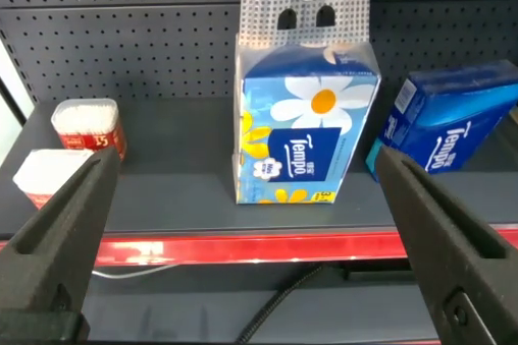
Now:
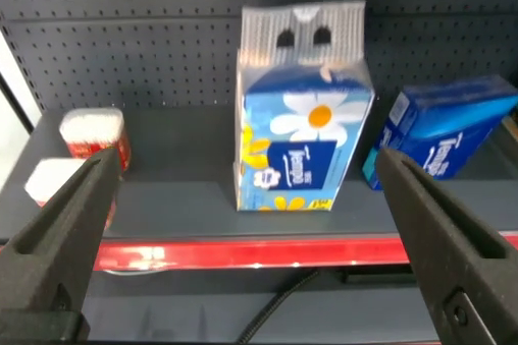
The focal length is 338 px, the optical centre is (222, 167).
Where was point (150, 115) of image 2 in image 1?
[146, 107]
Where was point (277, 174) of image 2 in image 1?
[279, 164]
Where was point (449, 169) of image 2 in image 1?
[456, 160]
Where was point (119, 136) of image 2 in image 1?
[114, 127]
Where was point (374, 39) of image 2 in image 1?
[378, 26]
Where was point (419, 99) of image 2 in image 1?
[427, 85]
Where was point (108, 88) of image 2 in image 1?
[103, 78]
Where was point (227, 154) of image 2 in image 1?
[227, 146]
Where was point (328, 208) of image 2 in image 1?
[331, 200]
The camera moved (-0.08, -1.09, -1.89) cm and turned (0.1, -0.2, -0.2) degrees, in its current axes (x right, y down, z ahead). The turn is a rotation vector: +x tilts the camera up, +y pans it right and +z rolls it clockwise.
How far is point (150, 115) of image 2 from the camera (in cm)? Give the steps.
Match in image 1: (146, 107)
Lens distortion: small
Corrected for the turn = (146, 107) rotated by (-0.1, 0.2, 0.2) degrees = (147, 107)
Parallax in y = 107 − 115 = -8 px, too small to triangulate
Estimated depth ≈ 62.5 cm
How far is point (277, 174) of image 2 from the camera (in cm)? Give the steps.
Match in image 1: (279, 164)
Lens distortion: small
Corrected for the turn = (279, 164) rotated by (-0.1, 0.2, 0.2) degrees = (280, 165)
Parallax in y = 165 − 174 = -9 px, too small to triangulate
Estimated depth ≈ 41.8 cm
